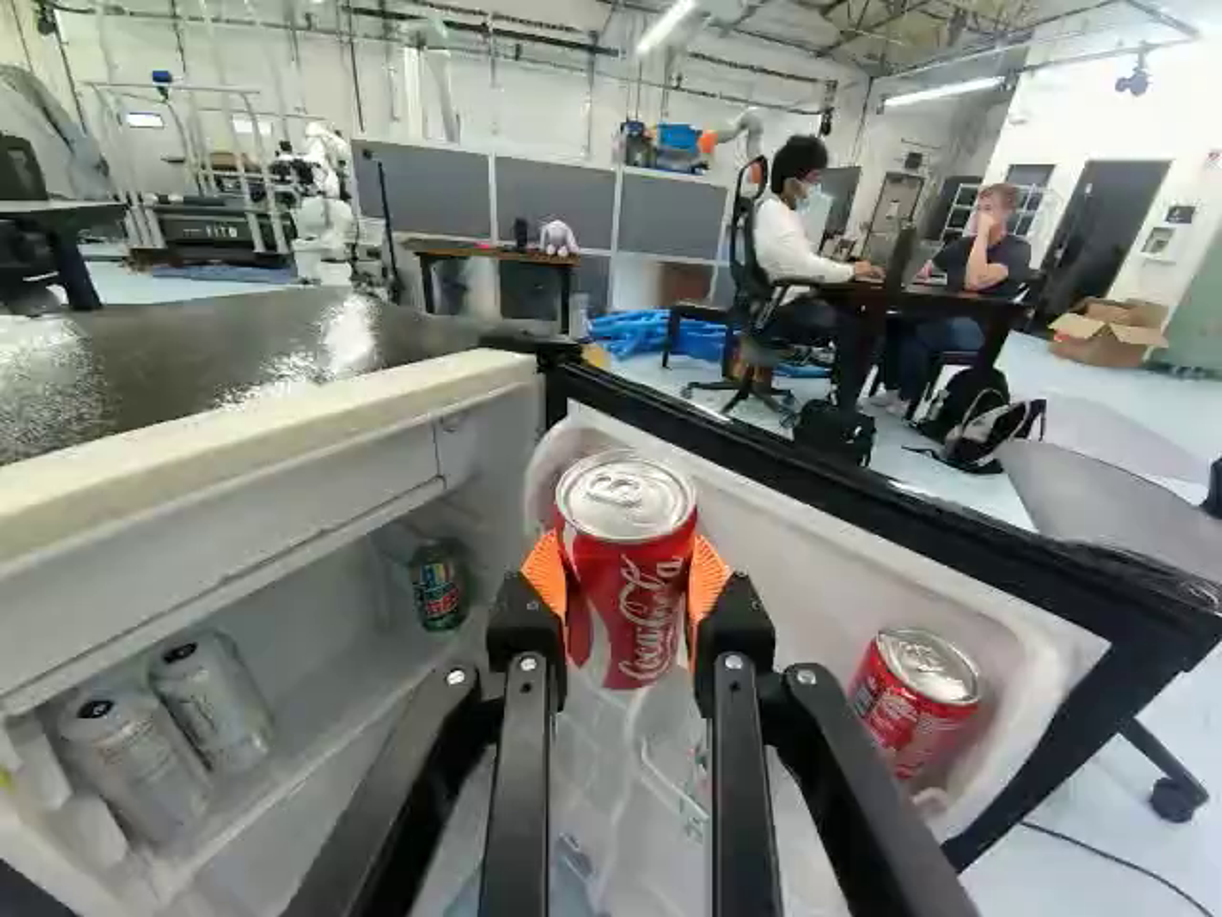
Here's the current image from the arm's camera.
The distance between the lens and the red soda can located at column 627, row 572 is 169 mm.
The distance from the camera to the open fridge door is 291 mm.
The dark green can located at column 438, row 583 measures 74 mm across.
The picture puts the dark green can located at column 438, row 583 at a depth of 582 mm.
